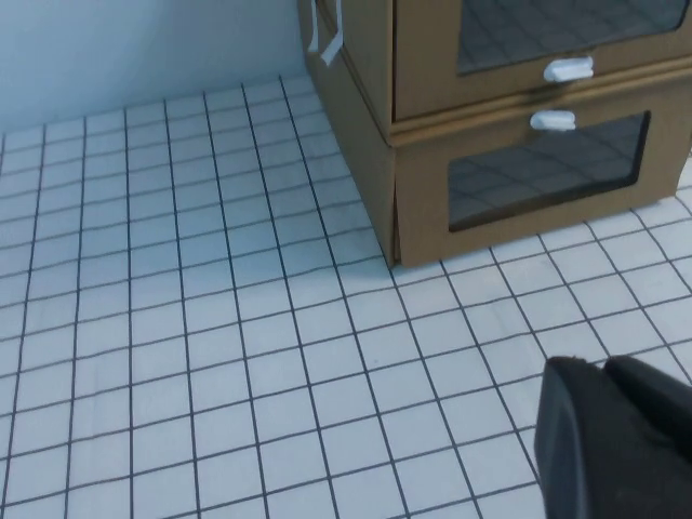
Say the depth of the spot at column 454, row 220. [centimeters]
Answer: 56.8 centimeters.
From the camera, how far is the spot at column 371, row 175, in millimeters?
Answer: 576 millimeters.
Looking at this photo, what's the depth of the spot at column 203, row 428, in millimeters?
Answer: 508 millimeters.
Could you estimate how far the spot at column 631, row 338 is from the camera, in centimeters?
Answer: 53.0 centimeters.
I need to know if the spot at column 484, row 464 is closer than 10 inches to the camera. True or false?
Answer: False.
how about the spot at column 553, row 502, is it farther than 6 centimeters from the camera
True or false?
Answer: True.
